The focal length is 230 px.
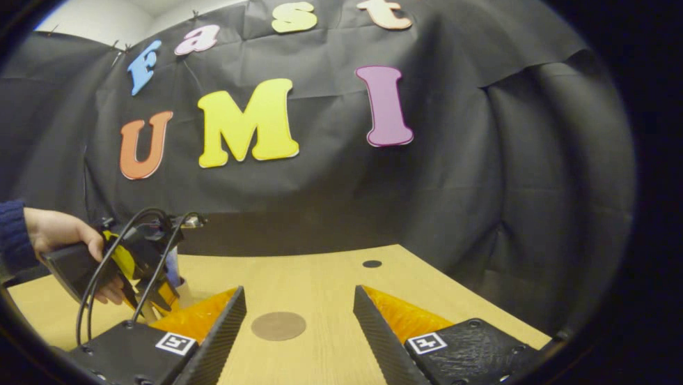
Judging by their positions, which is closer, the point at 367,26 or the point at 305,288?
the point at 305,288

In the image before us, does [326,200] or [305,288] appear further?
[326,200]

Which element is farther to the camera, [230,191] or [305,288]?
[230,191]

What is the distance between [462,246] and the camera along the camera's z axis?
70.4 cm

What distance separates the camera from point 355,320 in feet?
1.06

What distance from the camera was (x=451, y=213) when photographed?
2.300ft

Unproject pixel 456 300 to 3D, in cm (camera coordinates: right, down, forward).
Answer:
(22.7, 22.6, 33.5)

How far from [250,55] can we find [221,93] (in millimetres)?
224

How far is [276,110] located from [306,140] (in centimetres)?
15.8

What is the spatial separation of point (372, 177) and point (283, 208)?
30.2 centimetres

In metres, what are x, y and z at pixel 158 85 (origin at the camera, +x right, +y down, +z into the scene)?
(-0.768, -0.543, 0.617)

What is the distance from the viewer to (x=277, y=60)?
0.68 metres

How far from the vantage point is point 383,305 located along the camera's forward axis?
118 millimetres

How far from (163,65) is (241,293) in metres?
1.14

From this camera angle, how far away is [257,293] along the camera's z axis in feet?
1.36

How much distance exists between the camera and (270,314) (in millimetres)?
338

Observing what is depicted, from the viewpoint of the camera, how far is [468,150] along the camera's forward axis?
0.67 meters

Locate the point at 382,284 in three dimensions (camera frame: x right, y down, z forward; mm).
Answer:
(98, 229, 453)

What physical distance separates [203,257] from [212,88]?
715 mm

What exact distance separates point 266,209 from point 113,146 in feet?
2.70

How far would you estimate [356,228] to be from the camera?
0.72 metres
